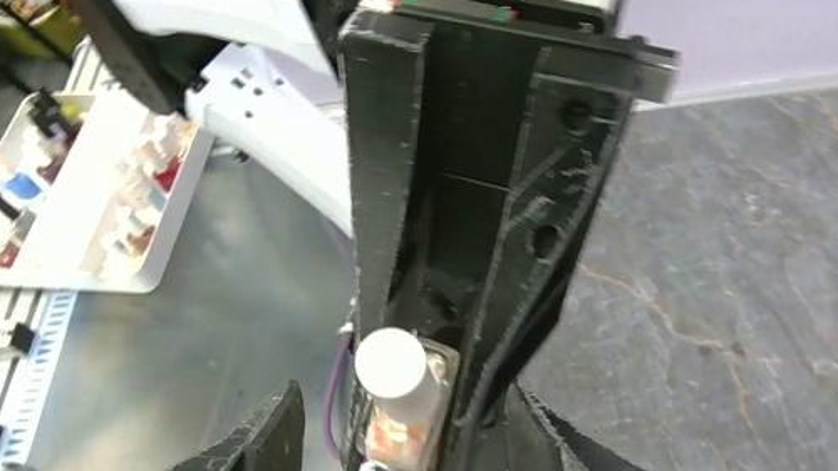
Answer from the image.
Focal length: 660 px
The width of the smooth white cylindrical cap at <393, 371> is 1.4 centimetres.
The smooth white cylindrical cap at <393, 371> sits 14.3 centimetres from the camera.
